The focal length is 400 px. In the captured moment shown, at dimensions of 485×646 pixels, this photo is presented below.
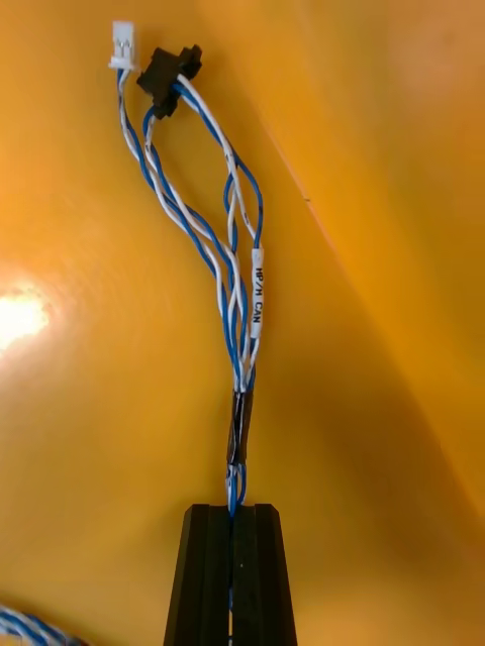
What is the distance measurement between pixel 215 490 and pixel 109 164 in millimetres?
90

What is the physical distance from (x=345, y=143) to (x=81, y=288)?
7.4 centimetres

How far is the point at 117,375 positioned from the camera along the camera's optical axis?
0.104 metres

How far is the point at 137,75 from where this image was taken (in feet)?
0.297

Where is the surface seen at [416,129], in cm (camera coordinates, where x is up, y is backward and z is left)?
(4.7, -9.7, -4.5)

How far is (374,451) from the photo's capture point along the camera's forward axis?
111mm

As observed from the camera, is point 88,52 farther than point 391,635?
No

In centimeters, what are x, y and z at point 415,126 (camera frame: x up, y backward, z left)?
(4.8, -9.7, -4.5)

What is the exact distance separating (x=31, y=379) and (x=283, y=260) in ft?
0.237

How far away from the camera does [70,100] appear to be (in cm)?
9.2

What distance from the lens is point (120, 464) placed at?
109mm

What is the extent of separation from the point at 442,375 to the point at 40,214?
0.369 ft

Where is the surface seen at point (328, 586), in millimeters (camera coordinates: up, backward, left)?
(-80, -119, -29)

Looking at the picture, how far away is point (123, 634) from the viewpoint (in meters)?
0.120

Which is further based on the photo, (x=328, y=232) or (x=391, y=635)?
(x=391, y=635)

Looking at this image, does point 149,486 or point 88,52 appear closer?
point 88,52

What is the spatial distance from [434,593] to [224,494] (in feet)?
0.242

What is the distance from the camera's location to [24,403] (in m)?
0.105

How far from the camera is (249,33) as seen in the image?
0.297 ft

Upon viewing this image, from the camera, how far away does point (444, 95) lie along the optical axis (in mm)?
96

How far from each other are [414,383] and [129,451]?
80 mm
